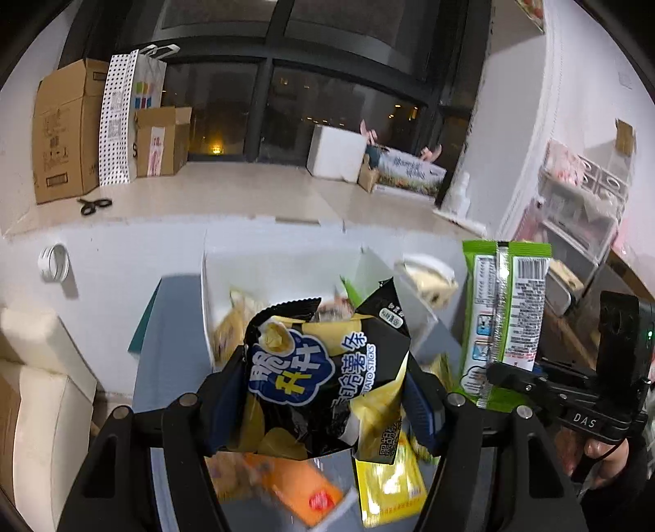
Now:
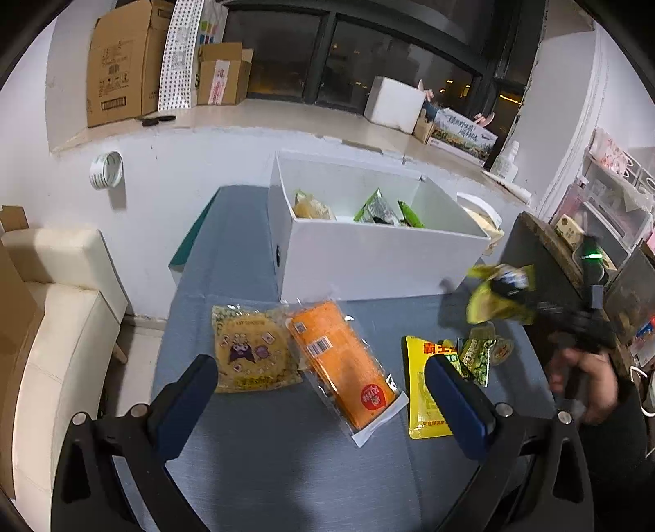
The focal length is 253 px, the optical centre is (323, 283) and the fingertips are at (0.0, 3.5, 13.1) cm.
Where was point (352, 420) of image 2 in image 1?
[303, 520]
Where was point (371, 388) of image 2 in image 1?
[318, 494]
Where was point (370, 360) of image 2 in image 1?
[314, 471]
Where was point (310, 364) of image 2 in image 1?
[257, 483]
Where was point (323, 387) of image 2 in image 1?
[273, 498]
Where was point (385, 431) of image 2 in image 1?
[339, 525]
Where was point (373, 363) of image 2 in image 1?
[317, 473]
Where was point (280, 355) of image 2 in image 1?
[231, 475]
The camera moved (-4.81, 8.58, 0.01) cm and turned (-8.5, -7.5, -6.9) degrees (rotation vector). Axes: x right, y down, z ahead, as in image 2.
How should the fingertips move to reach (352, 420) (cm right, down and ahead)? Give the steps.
Match in image 1: (303, 520)
Lens distortion: too large to triangulate
Depth ≈ 20.4 cm
Right of the camera ≈ 2.6 cm
Down from the camera ≈ 12.4 cm
Offset = (right, down, depth) - fingertips = (2.6, 12.4, 20.4) - (0.0, 3.5, 13.1) = (2.6, 8.9, 7.3) cm
Would the fingertips close on that exact spot? no
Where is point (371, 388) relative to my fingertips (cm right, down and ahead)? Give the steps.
Match in image 1: (318, 494)
Lens distortion: too large to triangulate
Depth ≈ 22.0 cm
Right of the camera ≈ 4.5 cm
Down from the camera ≈ 9.8 cm
Offset = (right, down, depth) - fingertips = (4.5, 9.8, 22.0) - (0.0, 3.5, 13.1) = (4.5, 6.3, 8.9) cm
Would the fingertips close on that exact spot? no
